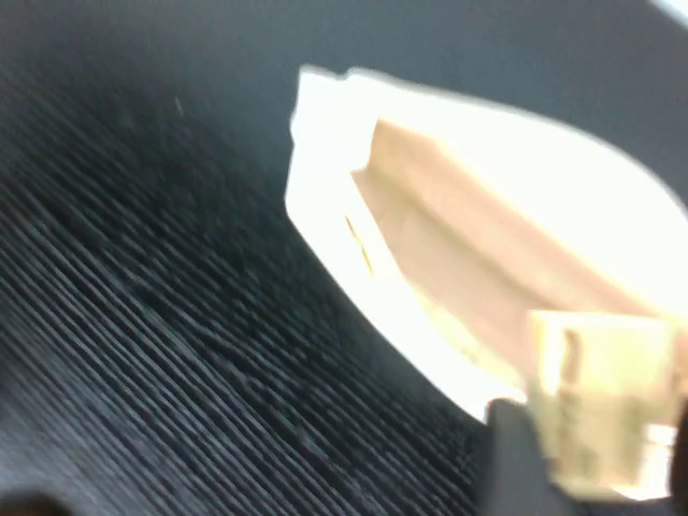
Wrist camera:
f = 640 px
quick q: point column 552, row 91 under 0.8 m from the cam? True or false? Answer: True
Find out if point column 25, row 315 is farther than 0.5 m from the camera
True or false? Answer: False
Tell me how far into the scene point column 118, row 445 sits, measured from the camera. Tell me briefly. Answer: Approximately 0.280 m.
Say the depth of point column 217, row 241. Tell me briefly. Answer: It's about 0.296 m away.
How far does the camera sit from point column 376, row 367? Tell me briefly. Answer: 0.288 m from the camera.
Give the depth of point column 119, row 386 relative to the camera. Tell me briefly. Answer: I'd say 0.284 m.
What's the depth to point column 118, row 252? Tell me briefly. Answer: I'd estimate 0.295 m.
